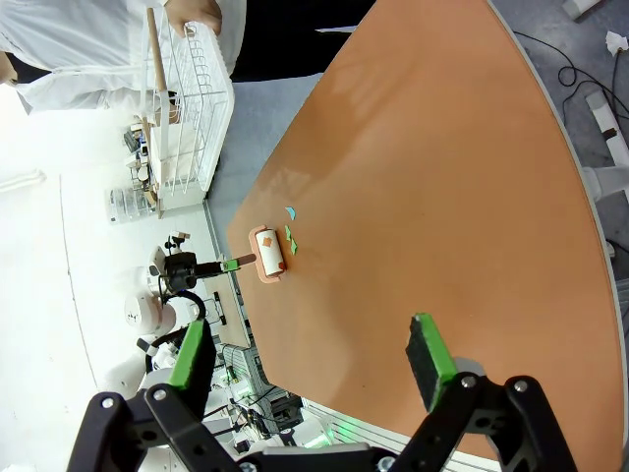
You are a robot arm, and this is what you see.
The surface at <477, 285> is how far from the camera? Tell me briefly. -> Approximately 0.36 metres.
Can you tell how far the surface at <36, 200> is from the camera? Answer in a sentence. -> It's 3.91 metres away.
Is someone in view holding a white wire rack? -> Yes, a person in a white top is holding a white wire rack.
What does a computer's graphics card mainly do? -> It renders images for display.
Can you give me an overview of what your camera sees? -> A mostly empty tabletop fills much of the view, with a white cylindrical object and a few small colored pieces near one edge. A person stands nearby with a wire basket, and another robotic arm or gripper reaches in toward the cylinder. Your own black and green gripper fingers are at the edge of the view, with a cluttered lab-like room behind.
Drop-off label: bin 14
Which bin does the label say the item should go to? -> Bin 14
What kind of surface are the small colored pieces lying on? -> They are lying on a smooth orange-brown tabletop.
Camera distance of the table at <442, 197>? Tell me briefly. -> Approximately 0.38 metres.
